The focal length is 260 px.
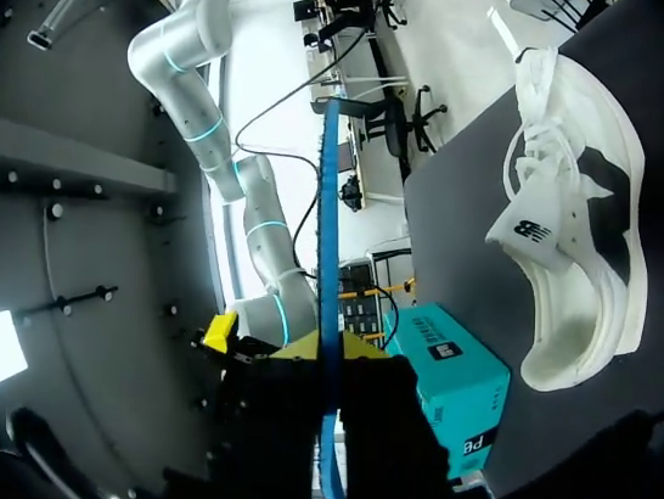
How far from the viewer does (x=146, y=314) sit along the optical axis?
2.432 m

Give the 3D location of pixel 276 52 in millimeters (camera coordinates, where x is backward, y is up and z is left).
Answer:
(-2861, 2849, 793)

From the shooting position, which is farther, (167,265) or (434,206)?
(167,265)

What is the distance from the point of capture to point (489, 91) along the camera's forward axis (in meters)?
1.117

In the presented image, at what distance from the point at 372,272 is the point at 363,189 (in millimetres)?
893

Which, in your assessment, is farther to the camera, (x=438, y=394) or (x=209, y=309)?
(x=209, y=309)

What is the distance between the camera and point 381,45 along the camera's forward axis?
110.30 inches

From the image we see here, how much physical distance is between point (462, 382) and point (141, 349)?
3.224m

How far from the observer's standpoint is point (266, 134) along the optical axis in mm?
3027

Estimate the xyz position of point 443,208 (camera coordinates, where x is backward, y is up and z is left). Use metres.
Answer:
(-0.562, 0.095, -0.264)

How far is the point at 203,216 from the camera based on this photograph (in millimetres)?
3052

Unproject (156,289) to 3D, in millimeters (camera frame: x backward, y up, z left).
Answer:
(-2691, -525, 2236)

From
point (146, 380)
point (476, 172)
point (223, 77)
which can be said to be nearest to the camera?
point (476, 172)

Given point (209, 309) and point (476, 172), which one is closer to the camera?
point (476, 172)

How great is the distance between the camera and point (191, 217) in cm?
306.6

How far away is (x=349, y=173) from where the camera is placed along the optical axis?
3.035 m

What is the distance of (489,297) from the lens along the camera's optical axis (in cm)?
38.5

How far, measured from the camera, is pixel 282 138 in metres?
3.024

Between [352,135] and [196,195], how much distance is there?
213.1 cm

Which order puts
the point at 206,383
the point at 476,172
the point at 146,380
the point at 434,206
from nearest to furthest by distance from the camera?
the point at 476,172 → the point at 434,206 → the point at 146,380 → the point at 206,383

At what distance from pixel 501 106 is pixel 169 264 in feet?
12.281

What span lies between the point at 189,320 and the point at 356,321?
93.05 inches

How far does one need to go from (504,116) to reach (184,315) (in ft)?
12.681
